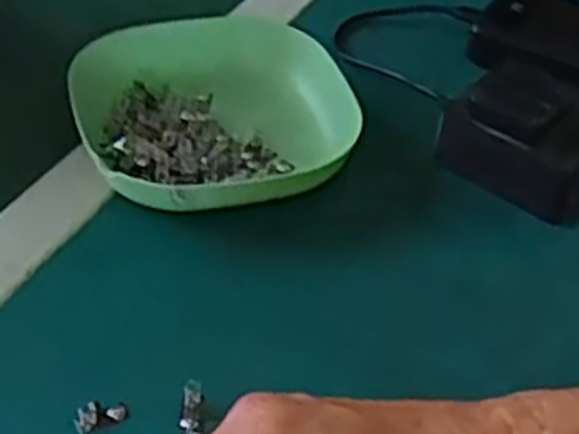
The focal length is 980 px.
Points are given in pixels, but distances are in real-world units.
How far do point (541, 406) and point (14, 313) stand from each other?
24.0 centimetres

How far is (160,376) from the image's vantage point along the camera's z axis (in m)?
0.401

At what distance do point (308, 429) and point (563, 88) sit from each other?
31.3 cm

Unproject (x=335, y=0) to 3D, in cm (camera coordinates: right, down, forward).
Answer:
(3.0, -14.3, 65.4)

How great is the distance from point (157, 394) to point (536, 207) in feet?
0.707

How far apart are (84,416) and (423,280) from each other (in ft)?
0.564

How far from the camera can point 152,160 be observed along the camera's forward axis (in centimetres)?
48.0

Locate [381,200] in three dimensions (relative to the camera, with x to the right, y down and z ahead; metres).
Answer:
(0.047, -0.008, 0.498)

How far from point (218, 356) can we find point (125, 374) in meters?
0.041

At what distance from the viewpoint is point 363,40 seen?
0.613m

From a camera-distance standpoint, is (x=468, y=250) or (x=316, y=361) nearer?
(x=316, y=361)

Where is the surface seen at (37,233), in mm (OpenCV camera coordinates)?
(-120, 8, 462)

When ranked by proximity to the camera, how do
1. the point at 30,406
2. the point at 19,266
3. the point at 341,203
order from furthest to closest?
the point at 341,203 → the point at 19,266 → the point at 30,406

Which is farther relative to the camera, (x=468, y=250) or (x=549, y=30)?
(x=549, y=30)

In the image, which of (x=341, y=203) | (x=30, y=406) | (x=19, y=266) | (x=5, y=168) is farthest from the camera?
(x=5, y=168)

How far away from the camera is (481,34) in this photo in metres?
0.574

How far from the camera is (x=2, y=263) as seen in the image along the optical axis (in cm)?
44.4

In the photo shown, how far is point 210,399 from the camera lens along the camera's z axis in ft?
1.300

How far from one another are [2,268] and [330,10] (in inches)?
12.08

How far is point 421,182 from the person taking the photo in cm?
50.6

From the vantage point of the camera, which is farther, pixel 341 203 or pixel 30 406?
pixel 341 203

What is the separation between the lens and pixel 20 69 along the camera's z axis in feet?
1.834

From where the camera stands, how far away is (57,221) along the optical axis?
470 millimetres
